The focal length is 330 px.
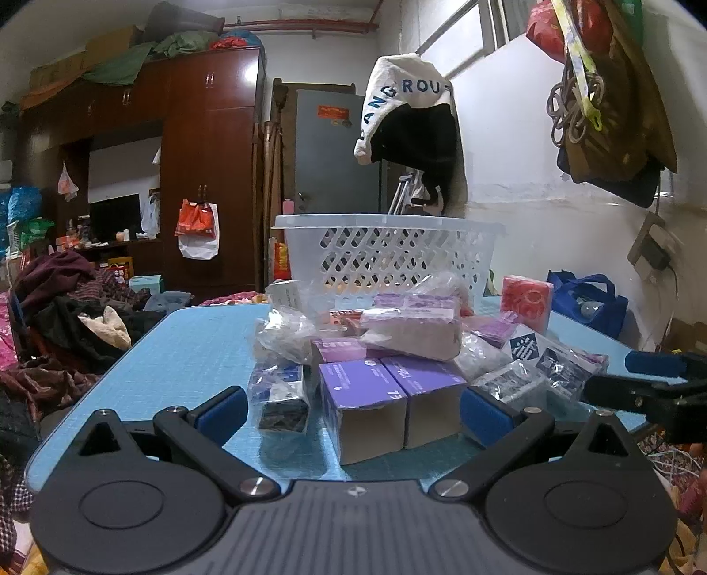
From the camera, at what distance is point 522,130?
3.000 feet

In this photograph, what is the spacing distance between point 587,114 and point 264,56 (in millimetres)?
2995

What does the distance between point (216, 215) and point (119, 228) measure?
1039mm

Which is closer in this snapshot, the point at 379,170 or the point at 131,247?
the point at 131,247

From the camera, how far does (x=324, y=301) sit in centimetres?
28.8

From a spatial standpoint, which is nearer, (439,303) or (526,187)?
(439,303)

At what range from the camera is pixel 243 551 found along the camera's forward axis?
4.3 centimetres

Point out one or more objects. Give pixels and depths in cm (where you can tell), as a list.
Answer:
- white lattice basket (389, 252): 35.1 cm
- blue table (186, 354): 29.9 cm
- wall (508, 125): 98.8 cm
- bed (6, 343)

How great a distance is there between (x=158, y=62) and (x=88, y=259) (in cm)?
179.8

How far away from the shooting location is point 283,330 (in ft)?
0.735

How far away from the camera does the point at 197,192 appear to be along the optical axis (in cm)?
220.5

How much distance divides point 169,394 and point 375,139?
54.14 inches

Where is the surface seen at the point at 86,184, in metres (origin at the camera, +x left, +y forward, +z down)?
(2.620, 2.253, -1.283)

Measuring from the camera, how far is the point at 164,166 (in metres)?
2.083

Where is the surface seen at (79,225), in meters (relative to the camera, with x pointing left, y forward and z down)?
(2.537, 2.181, -0.823)

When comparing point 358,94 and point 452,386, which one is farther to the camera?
point 358,94

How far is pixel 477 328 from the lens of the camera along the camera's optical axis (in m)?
0.274

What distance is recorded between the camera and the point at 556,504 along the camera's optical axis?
0.158 feet
